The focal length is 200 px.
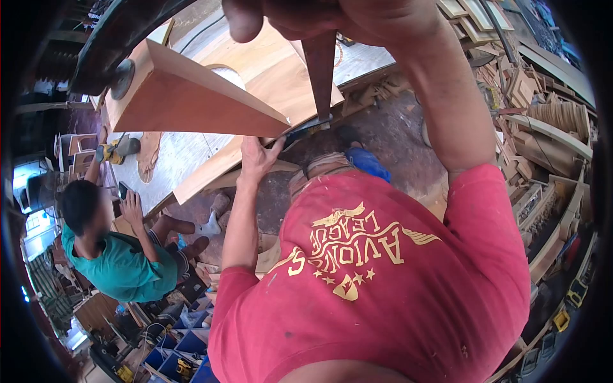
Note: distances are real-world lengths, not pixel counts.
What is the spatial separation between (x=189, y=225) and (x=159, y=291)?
0.550 m

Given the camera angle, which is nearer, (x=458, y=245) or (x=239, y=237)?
(x=458, y=245)

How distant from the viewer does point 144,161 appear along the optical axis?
537mm

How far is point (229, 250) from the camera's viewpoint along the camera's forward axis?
391 mm

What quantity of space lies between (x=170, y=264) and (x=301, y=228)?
91.3 centimetres

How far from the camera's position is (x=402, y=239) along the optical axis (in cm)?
21.0

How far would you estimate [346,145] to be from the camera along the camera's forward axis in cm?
124.5

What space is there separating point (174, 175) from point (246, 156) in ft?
1.077

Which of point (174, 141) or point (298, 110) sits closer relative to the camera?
point (298, 110)

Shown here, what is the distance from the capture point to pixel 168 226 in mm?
1073

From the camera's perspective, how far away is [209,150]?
1.674 ft

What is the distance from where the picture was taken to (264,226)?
1.467 metres

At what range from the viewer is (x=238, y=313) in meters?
0.209

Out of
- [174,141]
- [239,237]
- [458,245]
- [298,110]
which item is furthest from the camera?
[174,141]

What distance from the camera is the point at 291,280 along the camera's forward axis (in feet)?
0.732

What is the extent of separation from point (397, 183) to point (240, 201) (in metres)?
1.156

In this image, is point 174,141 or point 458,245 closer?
point 458,245

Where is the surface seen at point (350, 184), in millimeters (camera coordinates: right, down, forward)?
(89, -7, 391)

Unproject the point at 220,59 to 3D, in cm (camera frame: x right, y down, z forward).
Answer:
(-23.7, -35.2, 41.8)

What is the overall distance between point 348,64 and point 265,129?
0.994 ft

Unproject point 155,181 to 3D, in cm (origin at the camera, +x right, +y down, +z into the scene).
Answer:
(-54.9, -2.3, 55.8)

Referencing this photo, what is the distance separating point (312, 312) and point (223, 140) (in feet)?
1.575

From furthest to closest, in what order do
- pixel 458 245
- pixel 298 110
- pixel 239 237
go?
pixel 298 110 > pixel 239 237 > pixel 458 245
